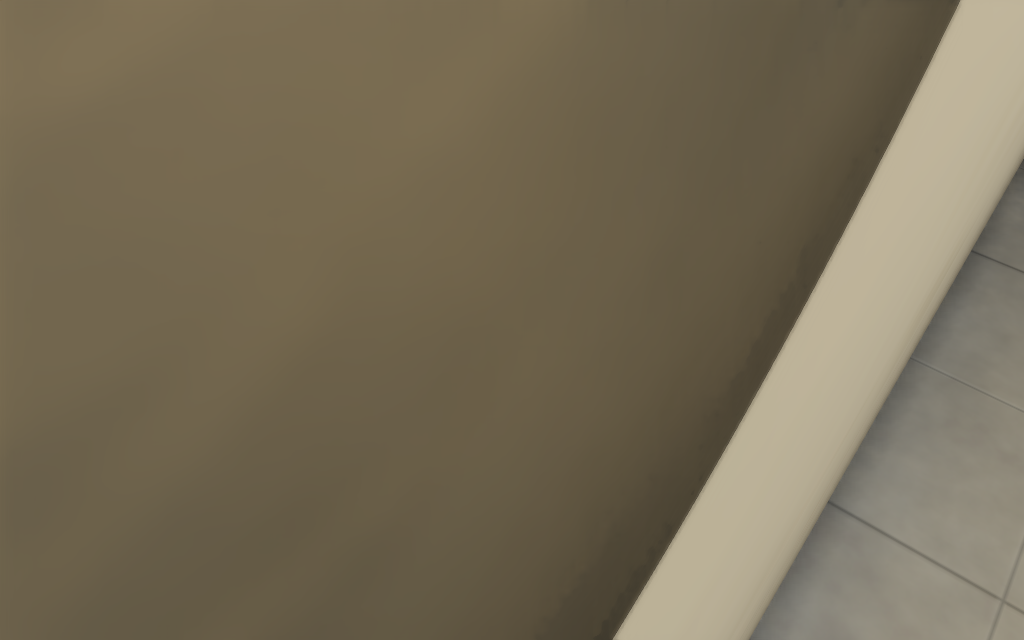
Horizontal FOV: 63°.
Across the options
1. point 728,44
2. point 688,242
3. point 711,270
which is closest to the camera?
point 728,44

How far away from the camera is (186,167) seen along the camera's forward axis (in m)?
0.078

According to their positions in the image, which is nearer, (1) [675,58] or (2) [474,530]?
(1) [675,58]

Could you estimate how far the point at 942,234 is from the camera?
6.5 cm

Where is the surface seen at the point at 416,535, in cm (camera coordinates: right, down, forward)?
(-1.9, 4.3, 16.5)

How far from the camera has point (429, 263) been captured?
122 mm

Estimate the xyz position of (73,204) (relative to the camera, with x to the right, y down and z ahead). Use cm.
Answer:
(-3.7, -1.0, 7.0)

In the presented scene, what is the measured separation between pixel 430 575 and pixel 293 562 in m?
0.058

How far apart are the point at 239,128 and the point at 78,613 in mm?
59

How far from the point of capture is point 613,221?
173mm

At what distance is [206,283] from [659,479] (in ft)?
0.965

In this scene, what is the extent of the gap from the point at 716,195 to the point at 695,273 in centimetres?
2.8

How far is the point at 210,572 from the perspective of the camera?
112 mm

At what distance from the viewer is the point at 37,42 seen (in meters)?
0.062

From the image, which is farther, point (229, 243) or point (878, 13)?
point (878, 13)

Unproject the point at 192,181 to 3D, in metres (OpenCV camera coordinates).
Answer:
(-0.031, -0.013, 0.080)

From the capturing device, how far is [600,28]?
5.15 inches

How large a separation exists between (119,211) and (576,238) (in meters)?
0.100

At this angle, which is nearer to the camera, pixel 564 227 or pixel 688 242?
pixel 564 227

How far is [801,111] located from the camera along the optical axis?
0.260m

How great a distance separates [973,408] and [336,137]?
1433 millimetres

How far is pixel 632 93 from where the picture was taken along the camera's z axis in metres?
0.152

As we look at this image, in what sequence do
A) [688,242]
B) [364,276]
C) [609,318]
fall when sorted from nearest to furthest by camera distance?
[364,276], [609,318], [688,242]
